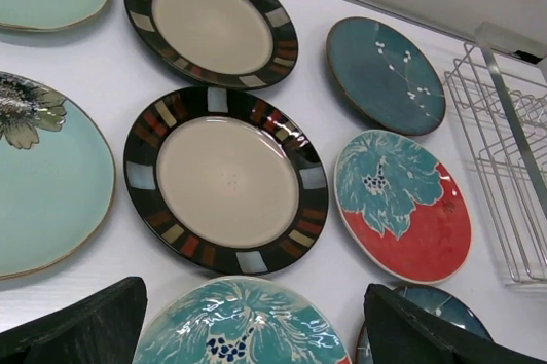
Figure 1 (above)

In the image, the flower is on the left.
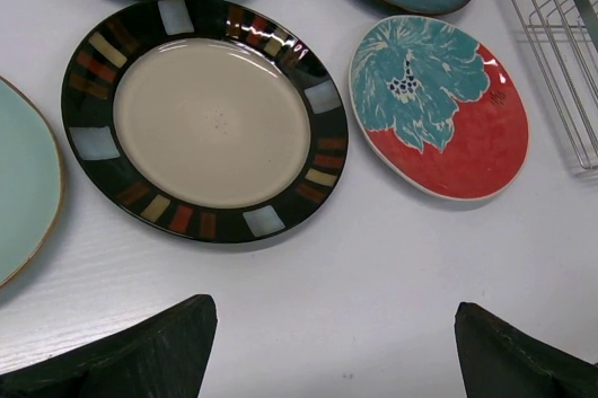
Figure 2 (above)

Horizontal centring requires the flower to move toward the left.
